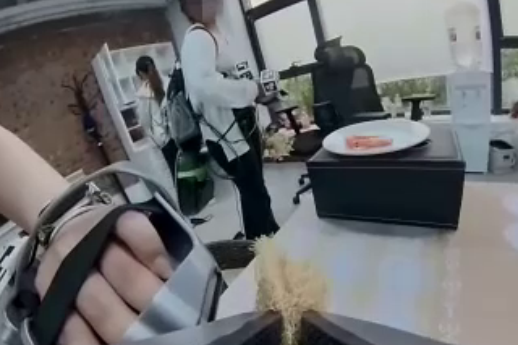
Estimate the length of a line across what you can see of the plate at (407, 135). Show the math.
Physical size ~ 14.7 cm
Edges: (322, 143), (427, 132)
Size in pixels = sqrt((427 - 322)**2 + (143 - 132)**2) = 106 px
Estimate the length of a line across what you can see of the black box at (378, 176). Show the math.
Physical size ~ 19.6 cm
Edges: (309, 176), (463, 176)
Size in pixels = 463 - 309 = 154 px
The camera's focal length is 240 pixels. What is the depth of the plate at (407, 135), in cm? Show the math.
Distance = focal length * physical size / size in pixels = 240 * 14.7 / 106 = 33.3 cm
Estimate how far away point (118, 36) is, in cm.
215.6
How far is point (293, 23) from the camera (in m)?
2.429
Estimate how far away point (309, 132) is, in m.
2.139
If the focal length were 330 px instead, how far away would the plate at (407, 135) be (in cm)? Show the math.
Distance = focal length * physical size / size in pixels = 330 * 14.7 / 106 = 45.8 cm
